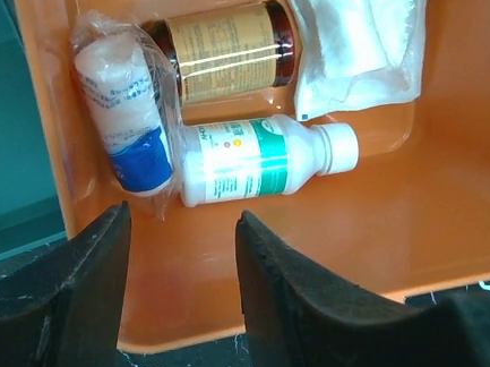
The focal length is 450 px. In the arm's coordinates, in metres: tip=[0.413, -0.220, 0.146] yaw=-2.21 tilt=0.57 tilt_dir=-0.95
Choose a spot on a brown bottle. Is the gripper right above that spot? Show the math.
Brown bottle: pixel (222, 52)
Going straight down, the gripper lands at: (156, 151)
Offset right in the image ≈ 0.032 m
Offset up in the image ≈ 0.045 m
Image right, in the arm's axes = (cos(yaw), sin(yaw)) = (cos(-2.21), sin(-2.21)) = (-0.597, -0.803)
Image up, in the arm's axes = (-sin(yaw), cos(yaw)) = (0.803, -0.597)
Move = offset right × image right + offset up × image up = 0.032 × (-0.597, -0.803) + 0.045 × (0.803, -0.597) = (0.017, -0.053) m
New position = tip + move = (0.413, -0.220) + (0.017, -0.053) = (0.430, -0.273) m
Distance to move = √(0.017² + (-0.053)²) = 0.056 m
Lined up (within 0.02 m)? 0.056 ≥ 0.02, so no
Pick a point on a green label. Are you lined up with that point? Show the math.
Green label: pixel (257, 160)
Going straight down, the gripper lands at: (156, 151)
Offset right in the image ≈ 0.052 m
Offset up in the image ≈ -0.010 m
Image right, in the arm's axes = (cos(yaw), sin(yaw)) = (cos(-2.21), sin(-2.21)) = (-0.597, -0.803)
Image up, in the arm's axes = (-sin(yaw), cos(yaw)) = (0.803, -0.597)
Move = offset right × image right + offset up × image up = 0.052 × (-0.597, -0.803) + (-0.010) × (0.803, -0.597) = (-0.039, -0.036) m
New position = tip + move = (0.413, -0.220) + (-0.039, -0.036) = (0.374, -0.256) m
Distance to move = √((-0.039)² + (-0.036)²) = 0.053 m
Lined up (within 0.02 m)? 0.053 ≥ 0.02, so no
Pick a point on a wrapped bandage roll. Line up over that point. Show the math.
Wrapped bandage roll: pixel (123, 109)
Going straight down, the gripper lands at: (156, 151)
Offset right in the image ≈ -0.016 m
Offset up in the image ≈ 0.025 m
Image right, in the arm's axes = (cos(yaw), sin(yaw)) = (cos(-2.21), sin(-2.21)) = (-0.597, -0.803)
Image up, in the arm's axes = (-sin(yaw), cos(yaw)) = (0.803, -0.597)
Move = offset right × image right + offset up × image up = -0.016 × (-0.597, -0.803) + 0.025 × (0.803, -0.597) = (0.030, -0.002) m
New position = tip + move = (0.413, -0.220) + (0.030, -0.002) = (0.443, -0.222) m
Distance to move = √(0.030² + (-0.002)²) = 0.030 m
Lined up before the move (within 0.02 m)? 0.030 ≥ 0.02, so no
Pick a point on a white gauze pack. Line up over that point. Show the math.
White gauze pack: pixel (359, 7)
Going straight down, the gripper lands at: (156, 151)
Offset right in the image ≈ 0.106 m
Offset up in the image ≈ 0.065 m
Image right, in the arm's axes = (cos(yaw), sin(yaw)) = (cos(-2.21), sin(-2.21)) = (-0.597, -0.803)
Image up, in the arm's axes = (-sin(yaw), cos(yaw)) = (0.803, -0.597)
Move = offset right × image right + offset up × image up = 0.106 × (-0.597, -0.803) + 0.065 × (0.803, -0.597) = (-0.011, -0.124) m
New position = tip + move = (0.413, -0.220) + (-0.011, -0.124) = (0.402, -0.344) m
Distance to move = √((-0.011)² + (-0.124)²) = 0.124 m
Lined up before the move (within 0.02 m)? 0.124 ≥ 0.02, so no
